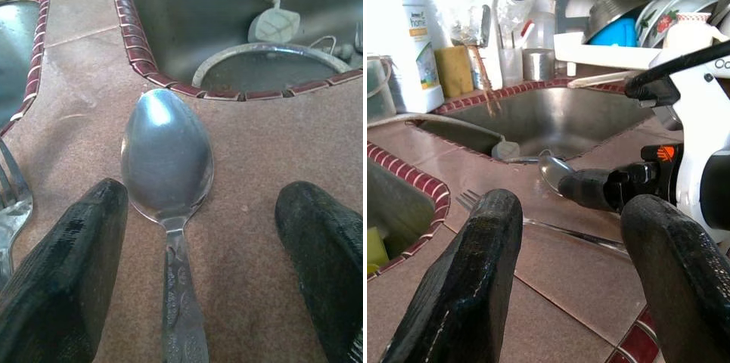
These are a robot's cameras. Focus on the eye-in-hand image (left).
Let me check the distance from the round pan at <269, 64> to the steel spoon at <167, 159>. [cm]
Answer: around 31.4 centimeters
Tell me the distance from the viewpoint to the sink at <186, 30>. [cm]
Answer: around 41.1 centimeters
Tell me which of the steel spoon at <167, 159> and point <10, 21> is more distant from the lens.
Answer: point <10, 21>
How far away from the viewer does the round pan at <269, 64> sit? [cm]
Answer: around 37.0 centimeters
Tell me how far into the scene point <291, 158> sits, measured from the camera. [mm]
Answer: around 119 millimeters
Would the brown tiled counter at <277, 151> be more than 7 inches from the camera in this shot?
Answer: nope
